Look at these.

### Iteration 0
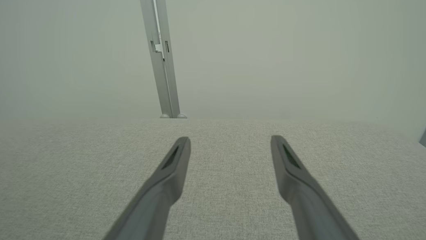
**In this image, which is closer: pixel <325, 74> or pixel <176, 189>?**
pixel <176, 189>

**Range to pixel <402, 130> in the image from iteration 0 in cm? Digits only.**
69.4

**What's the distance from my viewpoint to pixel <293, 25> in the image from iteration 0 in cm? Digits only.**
60.3


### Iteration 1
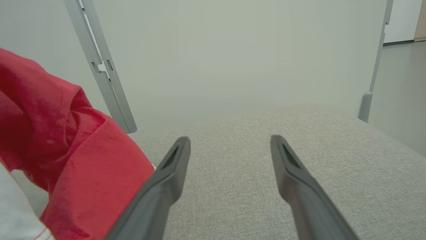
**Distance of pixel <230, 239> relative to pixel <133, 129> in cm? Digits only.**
66.5

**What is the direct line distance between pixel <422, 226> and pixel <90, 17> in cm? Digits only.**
84.0

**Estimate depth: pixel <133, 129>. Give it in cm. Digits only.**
78.3

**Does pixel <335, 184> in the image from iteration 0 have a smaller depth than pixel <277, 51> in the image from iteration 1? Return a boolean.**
true


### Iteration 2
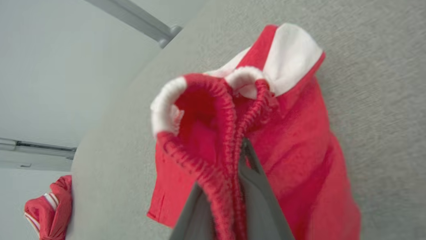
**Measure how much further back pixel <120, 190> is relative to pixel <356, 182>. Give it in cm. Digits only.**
19.0


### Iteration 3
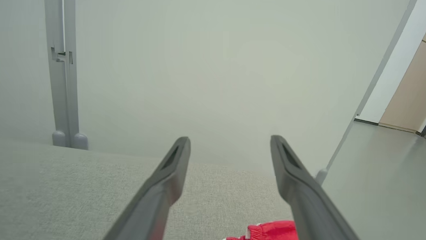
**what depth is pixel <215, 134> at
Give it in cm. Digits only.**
72.6

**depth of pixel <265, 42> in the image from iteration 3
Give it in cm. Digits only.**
62.1

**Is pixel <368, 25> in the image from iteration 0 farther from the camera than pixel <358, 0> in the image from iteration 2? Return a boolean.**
true

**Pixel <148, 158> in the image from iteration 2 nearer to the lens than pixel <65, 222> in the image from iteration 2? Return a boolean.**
true

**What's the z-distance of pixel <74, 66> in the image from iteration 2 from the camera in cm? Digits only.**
76.5

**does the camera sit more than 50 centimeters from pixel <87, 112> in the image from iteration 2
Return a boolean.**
true

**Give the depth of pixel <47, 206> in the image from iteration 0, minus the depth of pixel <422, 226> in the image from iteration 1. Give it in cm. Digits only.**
6.2

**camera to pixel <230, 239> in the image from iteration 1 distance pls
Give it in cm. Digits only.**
20.7

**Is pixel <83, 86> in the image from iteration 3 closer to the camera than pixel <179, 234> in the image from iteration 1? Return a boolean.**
false

